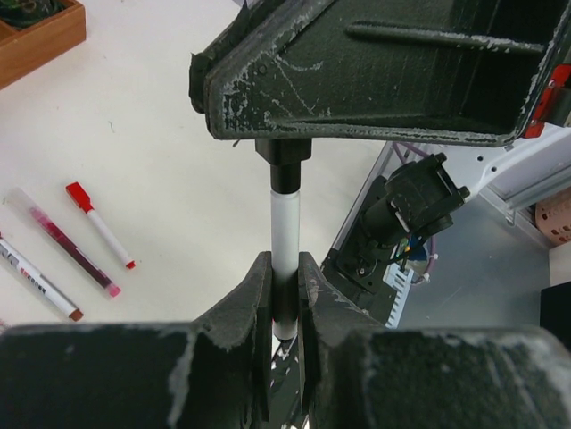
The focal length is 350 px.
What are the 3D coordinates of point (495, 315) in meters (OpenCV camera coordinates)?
(0.325, 0.160, 0.548)

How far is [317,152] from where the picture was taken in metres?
0.54

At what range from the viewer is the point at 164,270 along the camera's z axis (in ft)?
1.19

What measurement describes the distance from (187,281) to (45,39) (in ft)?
1.03

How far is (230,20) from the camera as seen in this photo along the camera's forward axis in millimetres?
595

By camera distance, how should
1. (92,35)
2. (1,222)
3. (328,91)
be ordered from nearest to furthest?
(328,91), (1,222), (92,35)

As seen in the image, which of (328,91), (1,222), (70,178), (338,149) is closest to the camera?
(328,91)

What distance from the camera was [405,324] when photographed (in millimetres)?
464

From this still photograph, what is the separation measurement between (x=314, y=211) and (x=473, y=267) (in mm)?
301

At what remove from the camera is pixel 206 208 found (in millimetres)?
415

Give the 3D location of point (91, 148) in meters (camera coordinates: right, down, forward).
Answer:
(-0.223, -0.073, 0.386)

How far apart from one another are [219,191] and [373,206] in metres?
0.21

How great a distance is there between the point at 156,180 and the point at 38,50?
0.19m

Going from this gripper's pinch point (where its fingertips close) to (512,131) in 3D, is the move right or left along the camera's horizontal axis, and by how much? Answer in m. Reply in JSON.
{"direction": "right", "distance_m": 0.060}

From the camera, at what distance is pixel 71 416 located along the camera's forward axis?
0.03 metres

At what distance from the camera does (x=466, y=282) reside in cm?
55.3

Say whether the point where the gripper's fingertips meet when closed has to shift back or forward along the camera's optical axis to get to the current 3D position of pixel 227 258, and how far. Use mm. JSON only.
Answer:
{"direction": "forward", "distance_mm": 250}

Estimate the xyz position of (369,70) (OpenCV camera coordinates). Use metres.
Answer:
(0.018, -0.033, 0.080)

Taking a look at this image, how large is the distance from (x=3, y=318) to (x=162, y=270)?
0.13 metres

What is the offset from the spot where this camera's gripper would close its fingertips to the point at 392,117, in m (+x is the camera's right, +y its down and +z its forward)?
(0.028, -0.044, -0.060)

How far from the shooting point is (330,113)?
8.2 cm

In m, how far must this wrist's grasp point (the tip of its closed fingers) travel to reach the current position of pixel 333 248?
0.33

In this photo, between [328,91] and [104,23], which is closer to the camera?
[328,91]

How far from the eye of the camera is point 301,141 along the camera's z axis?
0.09 meters

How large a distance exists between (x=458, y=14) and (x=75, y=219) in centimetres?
37.2

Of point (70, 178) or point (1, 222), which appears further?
point (70, 178)

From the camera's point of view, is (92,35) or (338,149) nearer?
(92,35)
